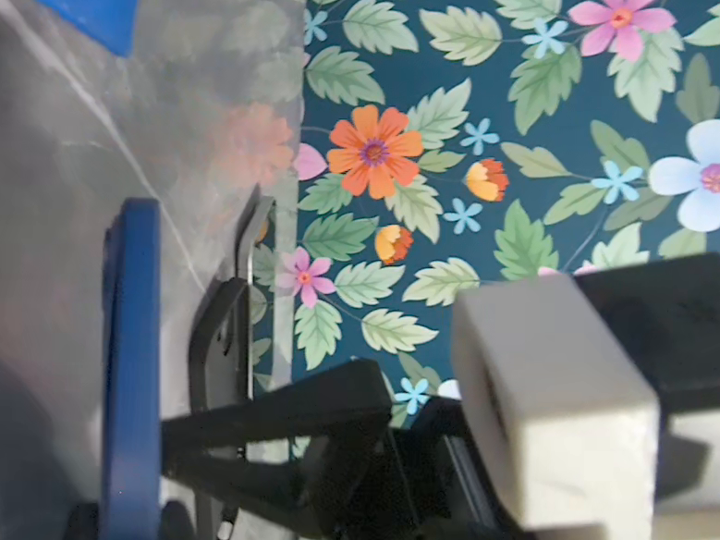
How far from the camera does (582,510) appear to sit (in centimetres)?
13.0

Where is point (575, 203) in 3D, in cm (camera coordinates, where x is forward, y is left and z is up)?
(65.9, -17.9, 6.1)

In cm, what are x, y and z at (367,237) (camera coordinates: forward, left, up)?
(68.4, -0.2, 3.3)

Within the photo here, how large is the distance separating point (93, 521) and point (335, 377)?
13.0 cm

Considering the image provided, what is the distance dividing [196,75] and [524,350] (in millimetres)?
192

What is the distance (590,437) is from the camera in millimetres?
119

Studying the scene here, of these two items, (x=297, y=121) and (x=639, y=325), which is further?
(x=297, y=121)

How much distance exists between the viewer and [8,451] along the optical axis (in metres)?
0.145

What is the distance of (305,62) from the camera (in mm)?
629

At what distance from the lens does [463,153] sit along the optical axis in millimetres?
650

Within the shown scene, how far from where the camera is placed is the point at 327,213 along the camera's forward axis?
67.8 centimetres

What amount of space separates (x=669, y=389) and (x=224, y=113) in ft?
0.813

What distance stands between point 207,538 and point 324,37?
0.447 m

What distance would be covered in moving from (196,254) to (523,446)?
7.97 inches

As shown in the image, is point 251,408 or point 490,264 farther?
point 490,264

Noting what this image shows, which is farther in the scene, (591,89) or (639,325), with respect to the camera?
(591,89)

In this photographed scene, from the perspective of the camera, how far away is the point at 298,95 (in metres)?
0.562

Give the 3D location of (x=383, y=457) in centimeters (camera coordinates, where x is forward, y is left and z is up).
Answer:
(21.6, -0.4, -5.4)

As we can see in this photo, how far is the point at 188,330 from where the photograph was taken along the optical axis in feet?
0.957

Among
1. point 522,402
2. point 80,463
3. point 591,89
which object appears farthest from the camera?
point 591,89

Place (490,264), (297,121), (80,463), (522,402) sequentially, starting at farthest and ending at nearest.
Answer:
(490,264) > (297,121) > (80,463) > (522,402)

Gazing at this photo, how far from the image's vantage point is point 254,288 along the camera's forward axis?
39.3 cm
